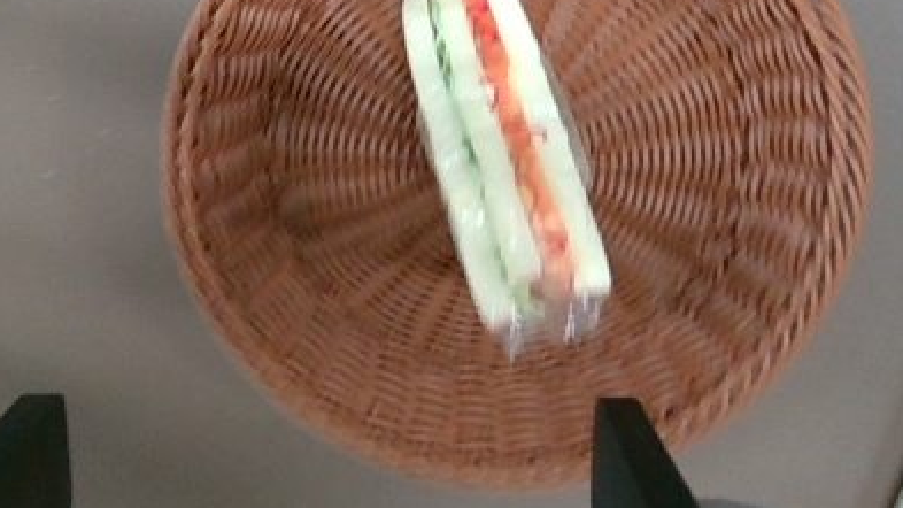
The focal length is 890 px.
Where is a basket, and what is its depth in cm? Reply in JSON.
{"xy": [690, 26], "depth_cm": 39.5}
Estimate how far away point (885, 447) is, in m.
0.45
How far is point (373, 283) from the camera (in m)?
0.43
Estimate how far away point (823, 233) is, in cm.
36.7
